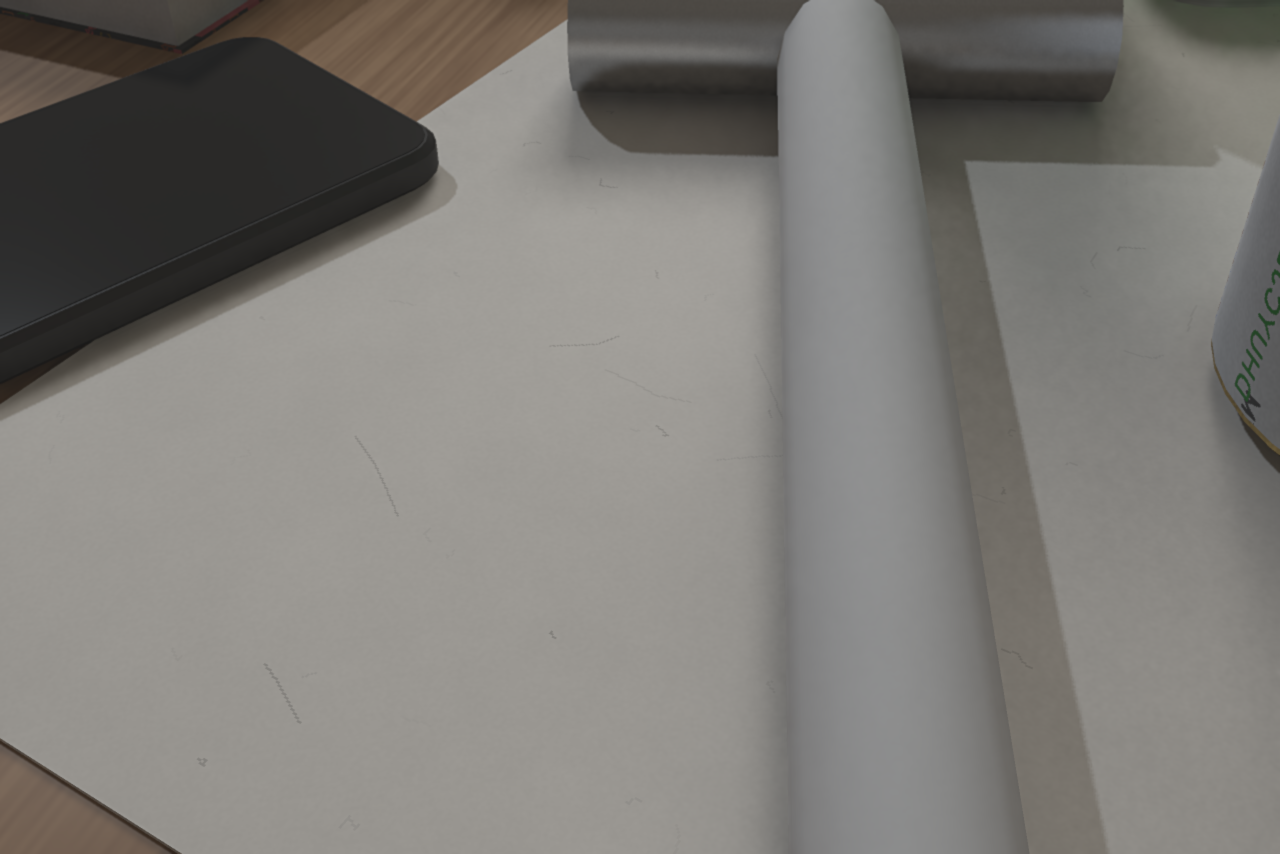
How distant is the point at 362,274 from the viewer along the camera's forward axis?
253 mm

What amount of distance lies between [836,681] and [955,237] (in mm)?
129

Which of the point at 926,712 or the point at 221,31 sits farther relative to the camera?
the point at 221,31

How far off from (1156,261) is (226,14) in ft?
0.714

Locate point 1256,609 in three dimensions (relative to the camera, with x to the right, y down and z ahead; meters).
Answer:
(0.083, 0.025, 0.191)

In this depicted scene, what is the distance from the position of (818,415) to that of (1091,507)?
4.8 cm

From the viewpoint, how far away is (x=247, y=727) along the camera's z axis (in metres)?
0.178

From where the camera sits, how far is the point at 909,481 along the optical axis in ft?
0.569

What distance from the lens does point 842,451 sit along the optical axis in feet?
0.590

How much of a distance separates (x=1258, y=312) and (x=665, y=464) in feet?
0.294

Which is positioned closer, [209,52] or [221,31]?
[209,52]

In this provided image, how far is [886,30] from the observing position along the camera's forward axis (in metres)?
0.273

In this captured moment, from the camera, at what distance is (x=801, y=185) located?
23.4 cm

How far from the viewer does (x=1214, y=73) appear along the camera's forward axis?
30.7cm

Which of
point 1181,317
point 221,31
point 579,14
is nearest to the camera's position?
point 1181,317

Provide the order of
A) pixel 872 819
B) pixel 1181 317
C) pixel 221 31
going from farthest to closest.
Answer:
pixel 221 31 > pixel 1181 317 > pixel 872 819

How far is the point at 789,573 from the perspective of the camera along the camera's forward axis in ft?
0.577

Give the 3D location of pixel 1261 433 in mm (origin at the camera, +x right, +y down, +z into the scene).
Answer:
(93, 1, 211)

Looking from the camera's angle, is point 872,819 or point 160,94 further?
point 160,94

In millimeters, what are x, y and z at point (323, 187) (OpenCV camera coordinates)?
(-58, -44, 260)

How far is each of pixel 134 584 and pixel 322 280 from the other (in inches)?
2.93

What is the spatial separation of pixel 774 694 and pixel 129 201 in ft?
0.503

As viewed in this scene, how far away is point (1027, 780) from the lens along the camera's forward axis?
171mm
